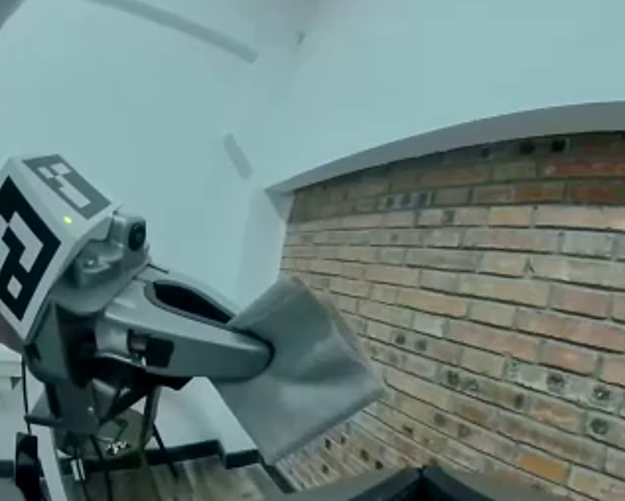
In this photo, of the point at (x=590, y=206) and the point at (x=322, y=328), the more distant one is the point at (x=590, y=206).
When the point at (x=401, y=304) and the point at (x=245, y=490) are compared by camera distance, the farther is the point at (x=245, y=490).
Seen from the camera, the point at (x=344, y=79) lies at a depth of 1.133m.
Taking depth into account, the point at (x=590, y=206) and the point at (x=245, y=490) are 1.749m apart.
